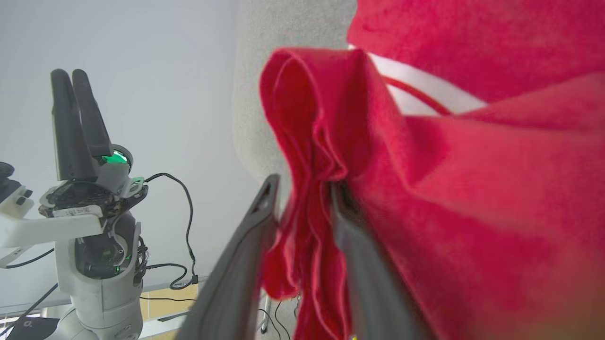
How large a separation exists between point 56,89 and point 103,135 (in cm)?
6.3

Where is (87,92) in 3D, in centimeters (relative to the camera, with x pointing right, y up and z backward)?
(-20.1, 7.0, -20.9)

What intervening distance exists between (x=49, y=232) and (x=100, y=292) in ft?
0.316

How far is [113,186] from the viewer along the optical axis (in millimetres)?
200

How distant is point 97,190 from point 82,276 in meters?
0.093

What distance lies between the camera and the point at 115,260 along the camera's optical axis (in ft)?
0.703

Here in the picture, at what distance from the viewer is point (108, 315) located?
9.48 inches

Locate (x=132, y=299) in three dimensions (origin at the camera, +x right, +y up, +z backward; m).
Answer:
(-0.192, -0.150, -0.253)

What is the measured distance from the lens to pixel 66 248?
19.6 centimetres

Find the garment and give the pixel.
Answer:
(472, 189)

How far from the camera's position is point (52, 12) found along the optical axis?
0.401 meters

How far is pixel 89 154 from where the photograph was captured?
179 mm

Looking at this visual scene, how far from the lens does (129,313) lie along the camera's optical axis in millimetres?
260

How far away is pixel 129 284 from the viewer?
0.237 m
